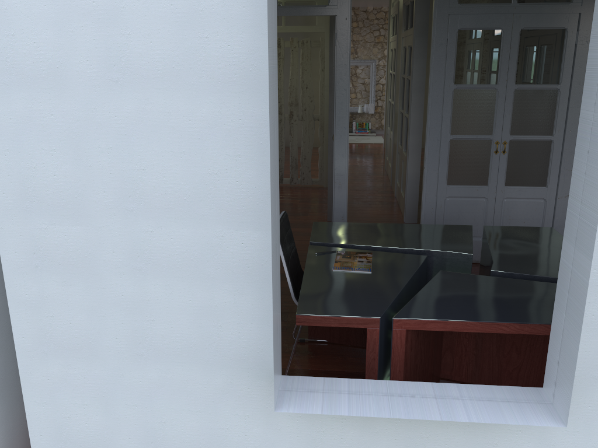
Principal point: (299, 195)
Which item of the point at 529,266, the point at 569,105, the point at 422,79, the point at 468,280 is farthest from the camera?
the point at 422,79

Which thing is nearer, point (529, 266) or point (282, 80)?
point (529, 266)

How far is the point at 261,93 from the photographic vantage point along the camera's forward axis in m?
1.68

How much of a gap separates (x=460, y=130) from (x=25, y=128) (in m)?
3.60

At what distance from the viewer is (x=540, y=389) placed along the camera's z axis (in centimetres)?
185

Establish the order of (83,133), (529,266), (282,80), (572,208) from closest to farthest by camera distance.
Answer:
(572,208)
(83,133)
(529,266)
(282,80)

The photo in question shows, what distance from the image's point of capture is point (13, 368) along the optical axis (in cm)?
237

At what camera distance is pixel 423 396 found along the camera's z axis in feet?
5.95

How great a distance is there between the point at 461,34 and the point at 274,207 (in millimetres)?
3300

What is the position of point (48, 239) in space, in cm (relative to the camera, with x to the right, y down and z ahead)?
(-91, 16, 188)

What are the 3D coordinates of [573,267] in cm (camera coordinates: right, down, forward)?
(87, 23, 163)

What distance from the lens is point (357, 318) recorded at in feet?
7.98

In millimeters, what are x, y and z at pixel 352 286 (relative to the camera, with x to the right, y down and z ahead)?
(284, 485, 2752)

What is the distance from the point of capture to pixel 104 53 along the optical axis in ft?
5.53

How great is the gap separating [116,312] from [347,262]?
4.86 feet

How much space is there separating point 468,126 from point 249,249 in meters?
3.21

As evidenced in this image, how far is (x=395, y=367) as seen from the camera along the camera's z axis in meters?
2.48

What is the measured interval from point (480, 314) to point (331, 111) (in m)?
3.61

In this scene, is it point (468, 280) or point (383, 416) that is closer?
point (383, 416)

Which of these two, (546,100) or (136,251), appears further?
(546,100)

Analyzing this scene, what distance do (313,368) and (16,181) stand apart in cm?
205

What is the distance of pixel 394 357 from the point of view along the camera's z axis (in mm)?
2466

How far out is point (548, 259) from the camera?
122 inches
